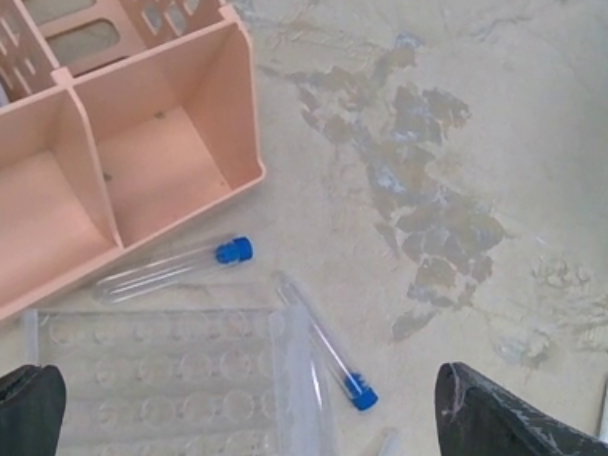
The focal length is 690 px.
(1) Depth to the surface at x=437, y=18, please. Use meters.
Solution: 0.480
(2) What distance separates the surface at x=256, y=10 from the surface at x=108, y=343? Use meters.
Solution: 0.216
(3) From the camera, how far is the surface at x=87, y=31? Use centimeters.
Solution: 36.5
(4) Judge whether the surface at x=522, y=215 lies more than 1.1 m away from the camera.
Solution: No.
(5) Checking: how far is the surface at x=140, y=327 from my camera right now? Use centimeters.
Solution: 33.6
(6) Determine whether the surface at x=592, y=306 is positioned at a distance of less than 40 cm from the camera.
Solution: No.
